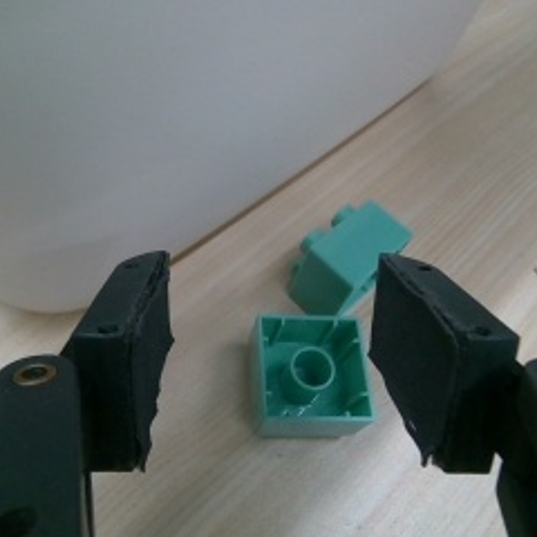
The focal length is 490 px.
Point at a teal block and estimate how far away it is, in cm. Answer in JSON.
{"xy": [309, 374], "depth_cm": 14.7}
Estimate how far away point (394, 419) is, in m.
0.16
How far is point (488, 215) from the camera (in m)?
0.21
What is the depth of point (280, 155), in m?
0.17
